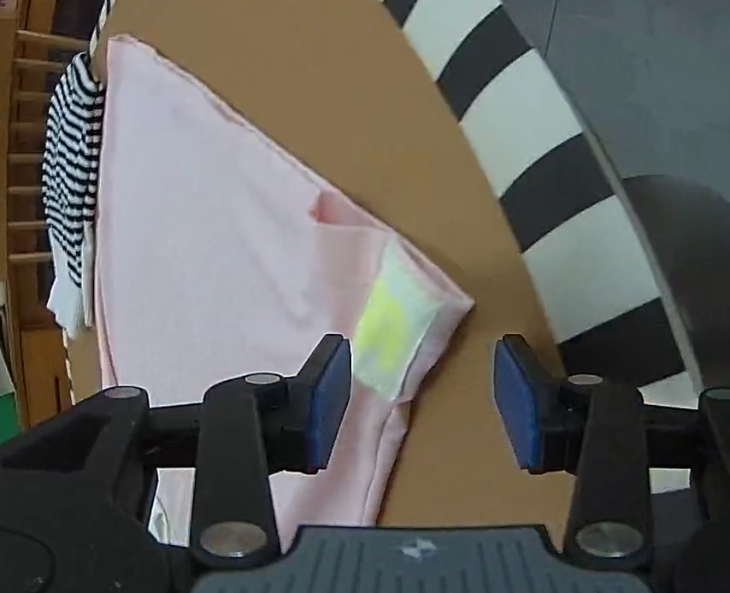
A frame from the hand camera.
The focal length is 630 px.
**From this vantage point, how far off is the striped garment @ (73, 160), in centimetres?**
57.2

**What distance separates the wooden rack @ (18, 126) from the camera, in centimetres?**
98.6

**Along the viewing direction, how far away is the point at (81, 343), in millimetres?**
648

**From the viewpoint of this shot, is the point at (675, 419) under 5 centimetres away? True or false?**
False

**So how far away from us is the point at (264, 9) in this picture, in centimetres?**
26.3

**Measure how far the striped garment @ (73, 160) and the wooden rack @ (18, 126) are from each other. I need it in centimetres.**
55.3

